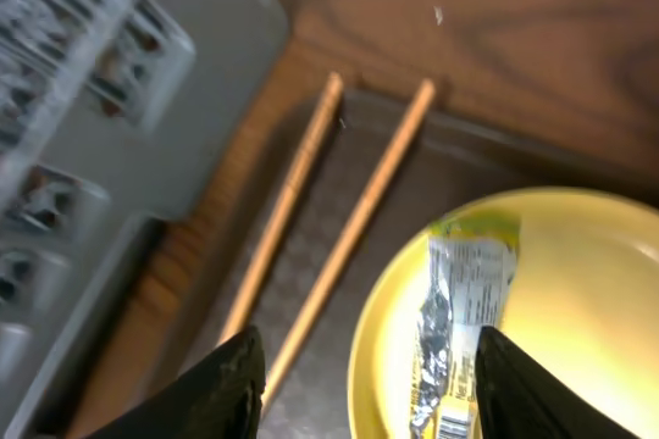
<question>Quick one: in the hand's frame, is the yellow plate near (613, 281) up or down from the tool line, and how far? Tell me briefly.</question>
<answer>It's 35 mm down.</answer>
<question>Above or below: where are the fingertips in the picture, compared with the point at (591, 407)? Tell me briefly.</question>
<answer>The fingertips appear above the point at (591, 407) in the picture.</answer>
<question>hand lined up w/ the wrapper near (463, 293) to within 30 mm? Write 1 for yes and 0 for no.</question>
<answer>0</answer>
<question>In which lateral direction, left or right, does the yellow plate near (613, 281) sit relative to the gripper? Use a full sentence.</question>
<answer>Relative to the end effector, the yellow plate near (613, 281) falls on the right.</answer>
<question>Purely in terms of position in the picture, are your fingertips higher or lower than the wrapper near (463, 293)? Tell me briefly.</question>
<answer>The fingertips are lower in the picture.</answer>
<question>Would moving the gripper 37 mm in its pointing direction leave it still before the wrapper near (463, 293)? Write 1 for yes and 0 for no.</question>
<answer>1</answer>
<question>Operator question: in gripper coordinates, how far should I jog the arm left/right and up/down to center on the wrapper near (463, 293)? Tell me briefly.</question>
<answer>Shift 44 mm right and 35 mm down.</answer>
